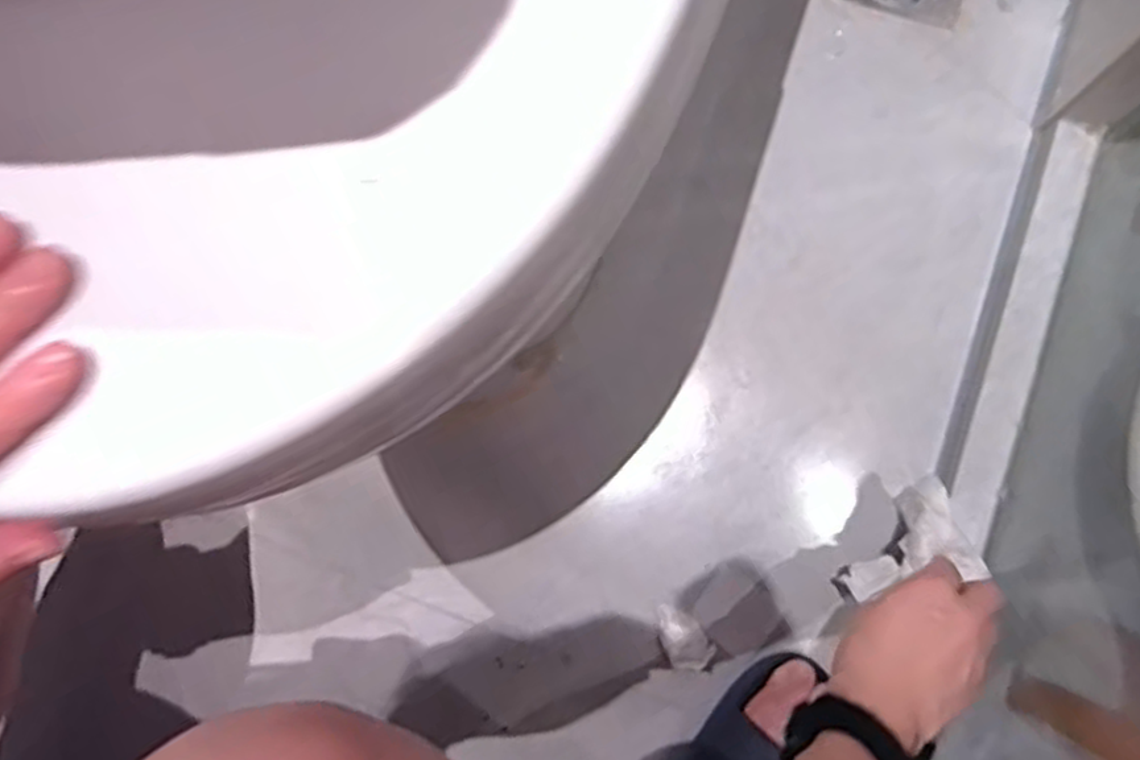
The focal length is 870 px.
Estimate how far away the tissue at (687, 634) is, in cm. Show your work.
Opposite edges: (667, 605), (701, 672)
Real span ~ 5.4 cm
Span in the image = sqrt((701 - 667)**2 + (672 - 605)**2) = 75 px
Distance = focal length * real span / span in the image = 870 * 5.4 / 75 = 62.6 cm
